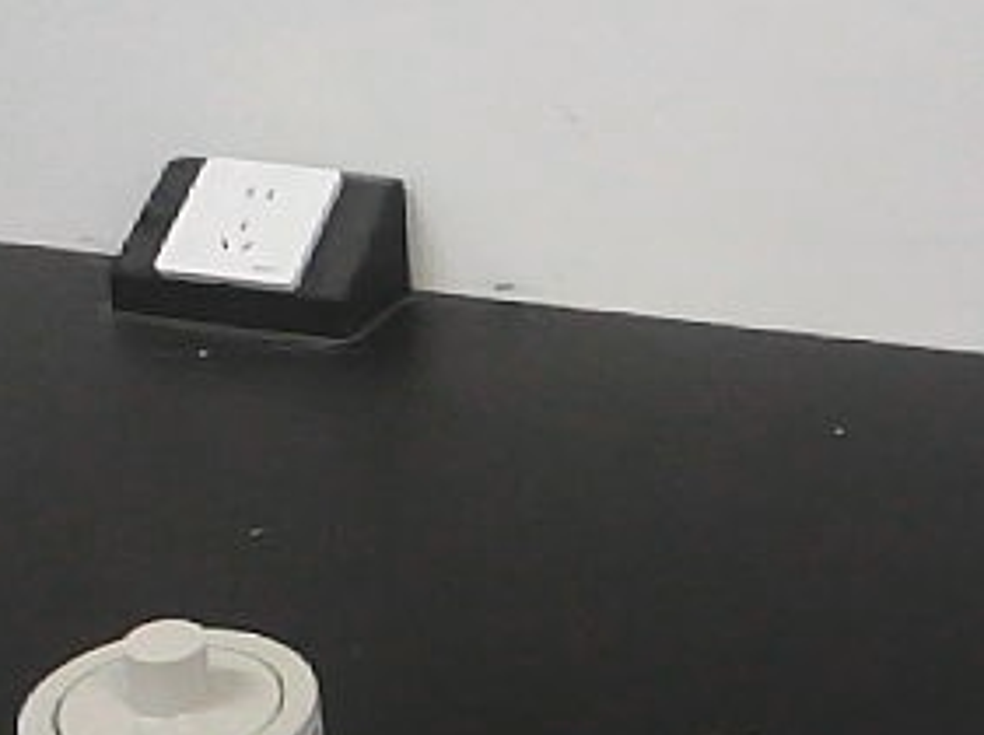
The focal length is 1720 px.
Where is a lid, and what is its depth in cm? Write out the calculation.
Pixel: (176, 726)
Edges: (19, 729), (320, 729)
Apparent size = 320 - 19 = 301 px
Real size ≈ 8.0 cm
Depth = focal length × real size / apparent size = 1720 × 8.0 / 301 = 45.7 cm
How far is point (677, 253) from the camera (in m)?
0.969
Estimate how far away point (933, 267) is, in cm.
93.2
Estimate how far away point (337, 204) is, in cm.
97.6
